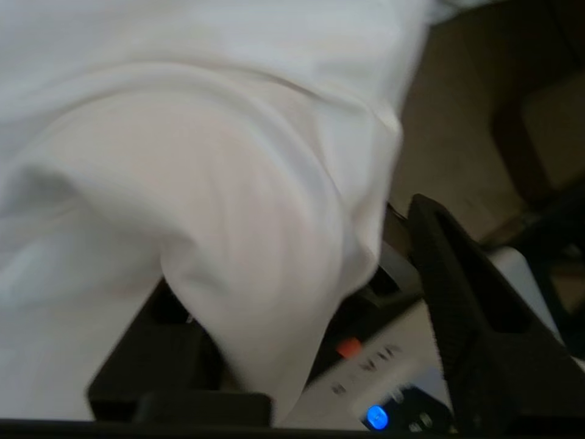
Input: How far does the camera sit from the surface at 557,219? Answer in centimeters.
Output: 50.5
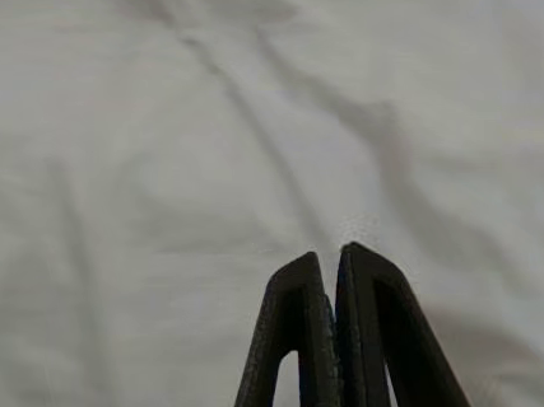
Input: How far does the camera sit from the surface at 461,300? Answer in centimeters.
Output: 50.1
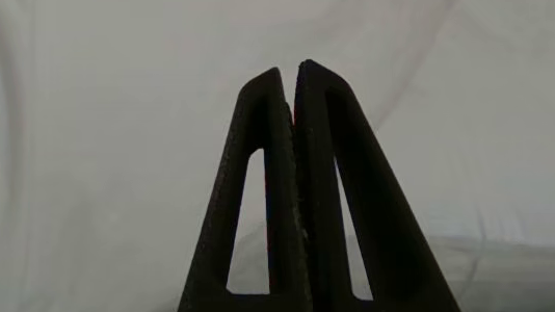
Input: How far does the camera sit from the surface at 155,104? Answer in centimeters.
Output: 42.3
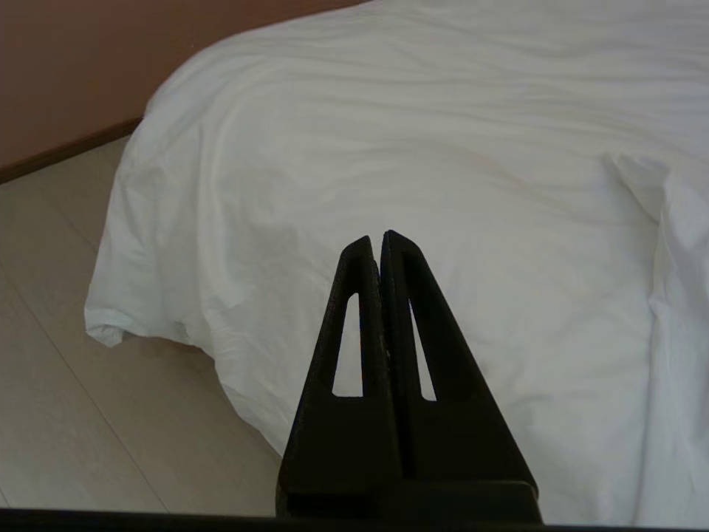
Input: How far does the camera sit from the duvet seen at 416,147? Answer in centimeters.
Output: 61.7
